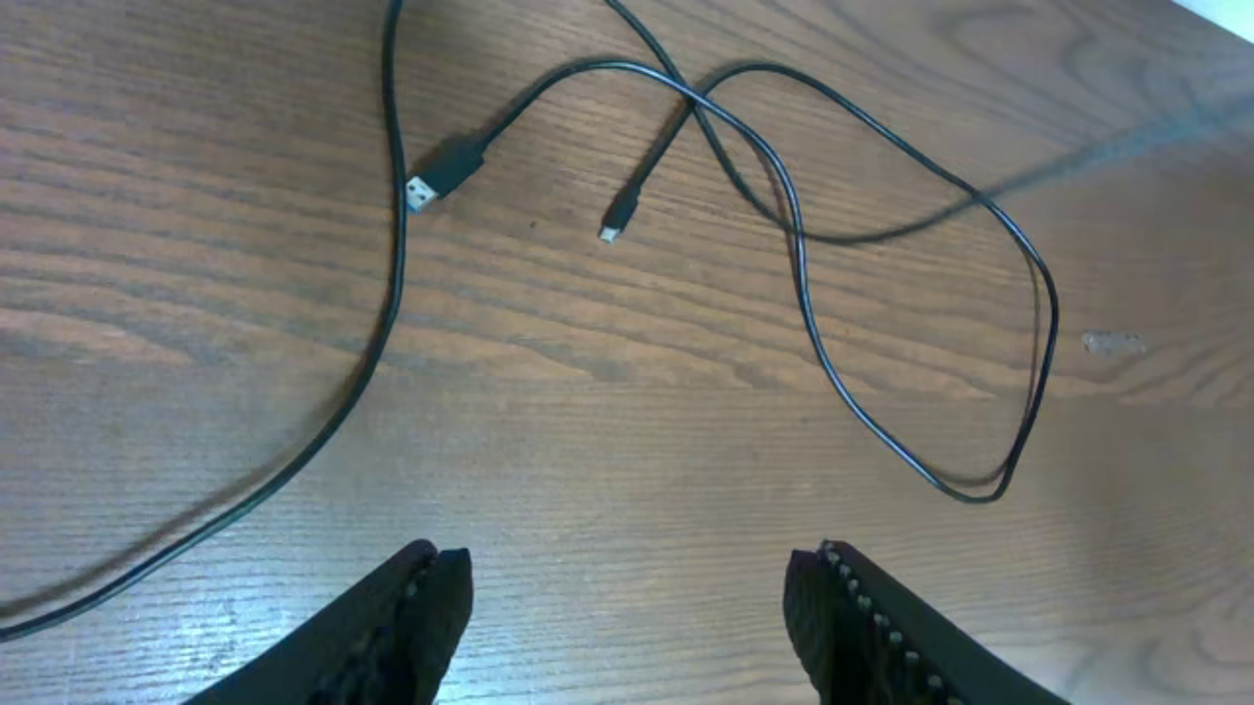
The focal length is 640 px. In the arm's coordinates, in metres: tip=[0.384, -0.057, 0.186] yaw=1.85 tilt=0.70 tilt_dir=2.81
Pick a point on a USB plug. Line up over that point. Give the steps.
USB plug: pixel (441, 179)
Where the gripper would land: (428, 472)
Offset right in the image ≈ -0.002 m
Offset up in the image ≈ 0.125 m
Image right, in the arm's axes = (cos(yaw), sin(yaw)) = (cos(1.85), sin(1.85)) = (-0.276, 0.961)
Image up, in the arm's axes = (-sin(yaw), cos(yaw)) = (-0.961, -0.276)
Move = offset right × image right + offset up × image up = -0.002 × (-0.276, 0.961) + 0.125 × (-0.961, -0.276) = (-0.120, -0.036) m
Goal = tip + move = (0.384, -0.057) + (-0.120, -0.036) = (0.264, -0.093) m
Distance to move = √((-0.120)² + (-0.036)²) = 0.125 m
Lined up to begin with (within 0.02 m)? 0.125 ≥ 0.02, so no
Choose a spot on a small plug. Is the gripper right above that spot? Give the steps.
Small plug: pixel (612, 228)
Where the gripper would land: (428, 472)
Offset right in the image ≈ 0.080 m
Offset up in the image ≈ 0.115 m
Image right, in the arm's axes = (cos(yaw), sin(yaw)) = (cos(1.85), sin(1.85)) = (-0.276, 0.961)
Image up, in the arm's axes = (-sin(yaw), cos(yaw)) = (-0.961, -0.276)
Move = offset right × image right + offset up × image up = 0.080 × (-0.276, 0.961) + 0.115 × (-0.961, -0.276) = (-0.133, 0.045) m
Goal = tip + move = (0.384, -0.057) + (-0.133, 0.045) = (0.251, -0.012) m
Distance to move = √((-0.133)² + 0.045²) = 0.140 m
Lined up (within 0.02 m)? 0.140 ≥ 0.02, so no
